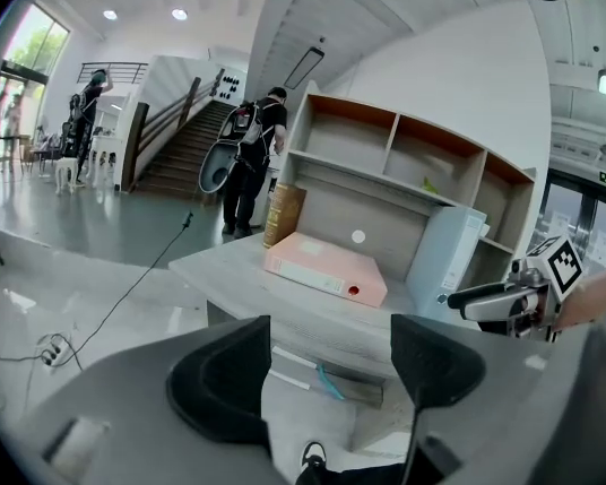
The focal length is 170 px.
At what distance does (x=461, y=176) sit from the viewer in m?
0.43

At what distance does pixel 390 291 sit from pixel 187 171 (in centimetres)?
367.0

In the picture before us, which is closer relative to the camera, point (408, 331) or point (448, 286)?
point (408, 331)

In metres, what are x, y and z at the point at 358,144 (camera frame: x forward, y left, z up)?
(0.557, -0.201, 0.370)

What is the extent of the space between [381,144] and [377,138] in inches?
1.09

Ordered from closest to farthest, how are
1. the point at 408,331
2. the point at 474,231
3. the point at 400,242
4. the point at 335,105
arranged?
the point at 408,331 < the point at 474,231 < the point at 335,105 < the point at 400,242

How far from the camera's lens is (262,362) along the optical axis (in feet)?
0.25

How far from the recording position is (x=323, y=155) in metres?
0.61

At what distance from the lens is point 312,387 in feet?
1.70

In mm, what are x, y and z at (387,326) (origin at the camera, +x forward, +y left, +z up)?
(342, -189, -197)

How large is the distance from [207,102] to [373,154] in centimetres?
572.1

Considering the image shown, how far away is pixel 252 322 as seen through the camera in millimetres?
77

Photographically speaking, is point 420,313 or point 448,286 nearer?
point 448,286

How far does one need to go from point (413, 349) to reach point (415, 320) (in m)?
0.01

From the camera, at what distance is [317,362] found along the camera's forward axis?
61.1cm

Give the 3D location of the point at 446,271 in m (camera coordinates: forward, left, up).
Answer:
(0.328, -0.346, -0.077)

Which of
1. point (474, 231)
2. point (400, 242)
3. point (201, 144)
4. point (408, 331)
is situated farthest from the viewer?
point (201, 144)

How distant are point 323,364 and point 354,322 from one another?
0.42 metres

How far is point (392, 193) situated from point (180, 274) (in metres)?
0.67

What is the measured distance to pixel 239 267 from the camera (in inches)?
17.03

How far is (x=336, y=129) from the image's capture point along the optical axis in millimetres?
569

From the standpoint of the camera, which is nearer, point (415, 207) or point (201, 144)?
point (415, 207)

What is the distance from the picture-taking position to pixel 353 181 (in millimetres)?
583
